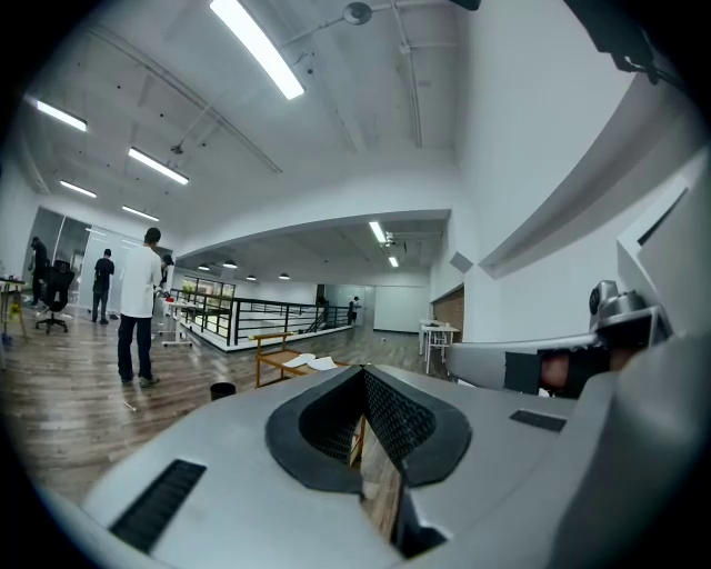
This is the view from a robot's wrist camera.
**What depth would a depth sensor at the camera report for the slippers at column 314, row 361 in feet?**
3.1 ft

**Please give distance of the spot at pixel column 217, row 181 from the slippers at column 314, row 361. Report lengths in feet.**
14.9 ft

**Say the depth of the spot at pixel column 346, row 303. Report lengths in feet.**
22.5 ft

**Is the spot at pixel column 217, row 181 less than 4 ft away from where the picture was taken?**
nope

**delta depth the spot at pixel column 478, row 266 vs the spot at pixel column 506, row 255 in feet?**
1.0 ft

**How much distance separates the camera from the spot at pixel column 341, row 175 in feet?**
7.1 ft

